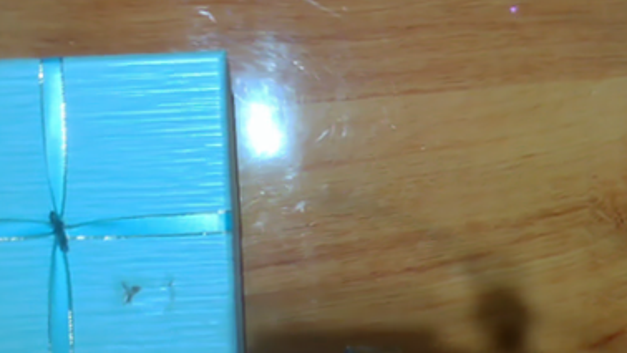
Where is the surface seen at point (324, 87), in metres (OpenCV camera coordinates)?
(0.006, -0.048, 0.402)

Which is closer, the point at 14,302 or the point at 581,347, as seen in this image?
the point at 14,302

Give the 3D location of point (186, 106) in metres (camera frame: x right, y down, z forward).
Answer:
(-0.054, -0.030, 0.319)

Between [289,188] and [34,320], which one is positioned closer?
[34,320]

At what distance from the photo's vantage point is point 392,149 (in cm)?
40.3

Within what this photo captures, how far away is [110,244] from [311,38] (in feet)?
0.53

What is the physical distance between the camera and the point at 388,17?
0.41 meters

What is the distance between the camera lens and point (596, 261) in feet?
1.34

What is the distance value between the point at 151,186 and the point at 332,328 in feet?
0.45

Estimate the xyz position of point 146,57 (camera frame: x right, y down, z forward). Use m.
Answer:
(-0.072, -0.052, 0.320)

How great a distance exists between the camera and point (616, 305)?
408mm

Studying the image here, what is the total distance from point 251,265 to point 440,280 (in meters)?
0.10

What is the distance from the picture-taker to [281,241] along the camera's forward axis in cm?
39.6

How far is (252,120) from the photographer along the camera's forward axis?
0.40 m

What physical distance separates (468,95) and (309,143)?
3.45 inches

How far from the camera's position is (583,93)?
41.2cm

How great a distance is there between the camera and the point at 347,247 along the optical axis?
0.40 m

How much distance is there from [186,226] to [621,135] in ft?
0.78

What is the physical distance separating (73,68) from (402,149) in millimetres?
177

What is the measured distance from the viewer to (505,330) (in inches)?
15.87

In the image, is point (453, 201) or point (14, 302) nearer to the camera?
point (14, 302)
